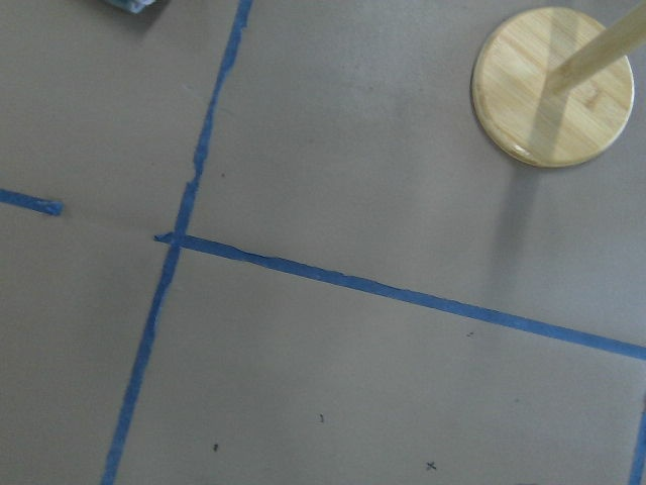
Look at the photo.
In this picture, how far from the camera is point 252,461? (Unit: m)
The range from the camera to point 252,461 is 0.357m.
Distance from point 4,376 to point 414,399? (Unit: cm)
Point 414,399 and point 4,376 are 31.3cm apart.
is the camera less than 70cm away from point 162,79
yes
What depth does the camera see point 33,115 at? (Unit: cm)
Seen from the camera, point 33,115 lies at a depth of 36.2cm.
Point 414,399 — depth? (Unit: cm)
Relative to the camera, point 414,399 sits at a depth of 36.7cm.
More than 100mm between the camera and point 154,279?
yes
